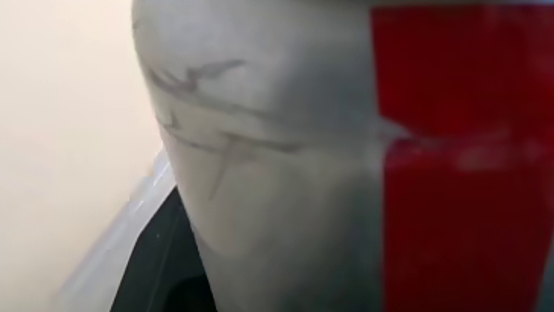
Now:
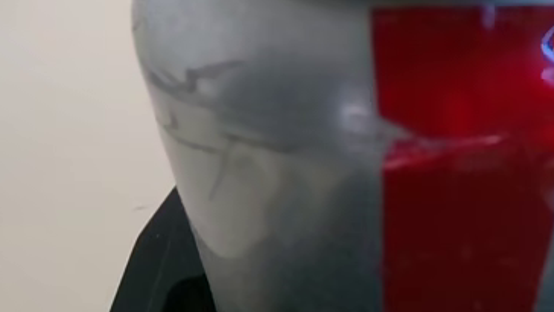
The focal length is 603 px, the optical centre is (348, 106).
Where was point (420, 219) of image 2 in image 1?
on the gripper
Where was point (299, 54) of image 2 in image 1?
moved
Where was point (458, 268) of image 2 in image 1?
on the gripper
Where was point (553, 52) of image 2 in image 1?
moved
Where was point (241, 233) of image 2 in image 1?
on the gripper
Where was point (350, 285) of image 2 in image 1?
on the gripper
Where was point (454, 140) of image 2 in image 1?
moved
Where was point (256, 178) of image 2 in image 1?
moved
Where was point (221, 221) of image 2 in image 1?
on the gripper
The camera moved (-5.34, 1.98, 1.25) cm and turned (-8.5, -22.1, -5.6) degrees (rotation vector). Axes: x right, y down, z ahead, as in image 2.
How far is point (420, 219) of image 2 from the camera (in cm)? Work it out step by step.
Same point in image 1: it moves with the camera, so can't triangulate
Depth by eye ≈ 5.7 cm
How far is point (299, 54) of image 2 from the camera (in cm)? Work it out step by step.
Same point in image 1: it moved, so can't triangulate
Depth by eye ≈ 5.4 cm
